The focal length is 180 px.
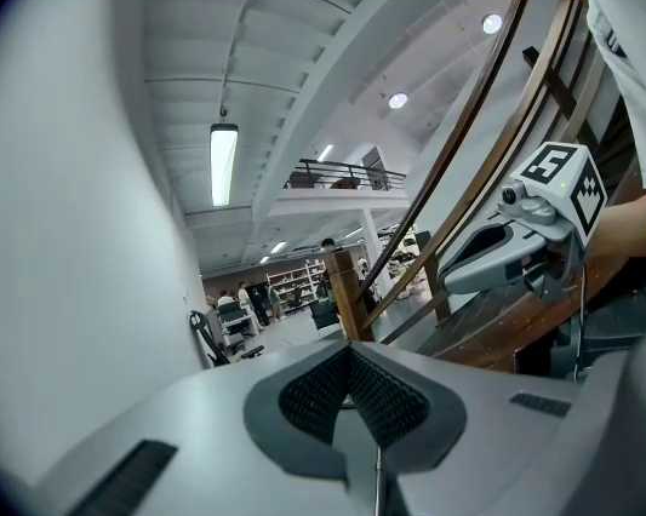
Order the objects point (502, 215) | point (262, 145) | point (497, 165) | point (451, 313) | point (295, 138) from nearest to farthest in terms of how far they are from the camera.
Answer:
point (502, 215) → point (497, 165) → point (295, 138) → point (262, 145) → point (451, 313)

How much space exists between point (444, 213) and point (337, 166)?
3.375 metres

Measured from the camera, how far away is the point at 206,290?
213.15 inches

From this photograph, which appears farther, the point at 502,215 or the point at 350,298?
the point at 350,298

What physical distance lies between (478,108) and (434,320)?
259.9cm

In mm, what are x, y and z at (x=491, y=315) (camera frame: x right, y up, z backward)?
(892, -322, -717)

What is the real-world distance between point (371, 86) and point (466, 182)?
3440 millimetres

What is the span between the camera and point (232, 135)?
3.587 feet

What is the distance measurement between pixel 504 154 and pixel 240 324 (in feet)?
21.900

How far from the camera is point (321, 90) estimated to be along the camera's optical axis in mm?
1055

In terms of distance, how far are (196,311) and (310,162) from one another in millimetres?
3821

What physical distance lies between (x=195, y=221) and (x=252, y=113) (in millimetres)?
2198

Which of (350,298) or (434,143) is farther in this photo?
(434,143)

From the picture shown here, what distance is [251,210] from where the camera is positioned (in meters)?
3.264

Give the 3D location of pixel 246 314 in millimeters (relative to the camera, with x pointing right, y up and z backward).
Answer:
(-2477, -1803, -5653)

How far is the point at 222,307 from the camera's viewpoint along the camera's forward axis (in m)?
5.334

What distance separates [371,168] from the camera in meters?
4.881

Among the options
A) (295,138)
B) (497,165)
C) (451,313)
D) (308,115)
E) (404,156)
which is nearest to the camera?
(497,165)

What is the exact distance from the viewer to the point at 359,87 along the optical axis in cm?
313.9

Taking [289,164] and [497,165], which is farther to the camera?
[289,164]

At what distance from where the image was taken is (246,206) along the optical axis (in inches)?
126.15

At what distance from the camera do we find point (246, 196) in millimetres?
2867

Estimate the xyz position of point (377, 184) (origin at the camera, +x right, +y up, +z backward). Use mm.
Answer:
(1586, 2197, -5030)
